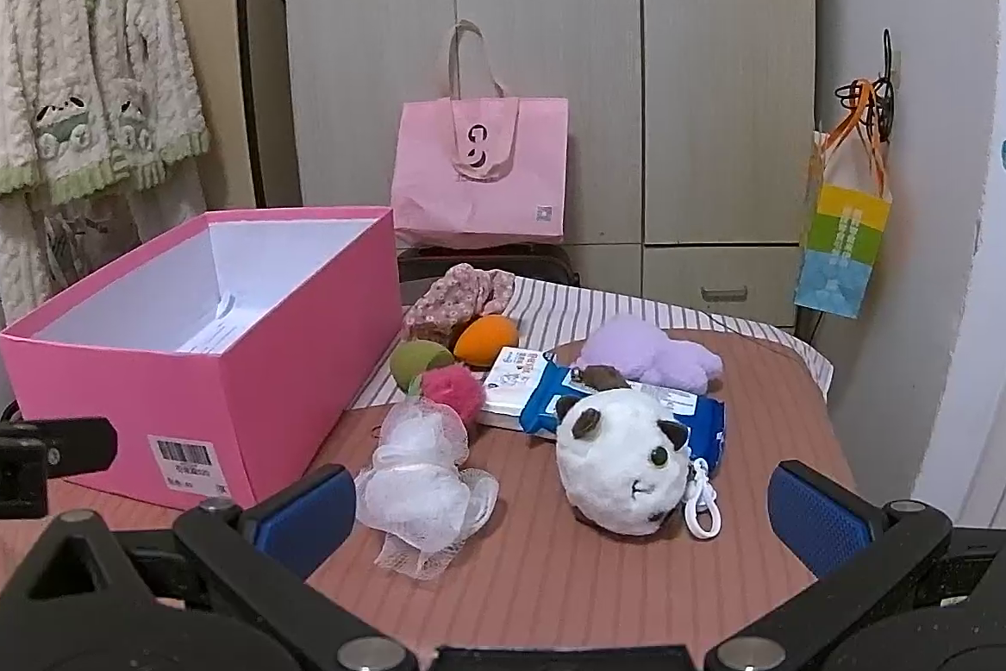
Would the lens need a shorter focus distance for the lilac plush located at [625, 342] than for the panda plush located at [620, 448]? no
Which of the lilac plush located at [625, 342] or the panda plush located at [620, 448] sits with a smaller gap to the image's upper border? the lilac plush
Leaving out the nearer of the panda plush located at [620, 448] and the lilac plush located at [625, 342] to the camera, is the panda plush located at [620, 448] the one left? no
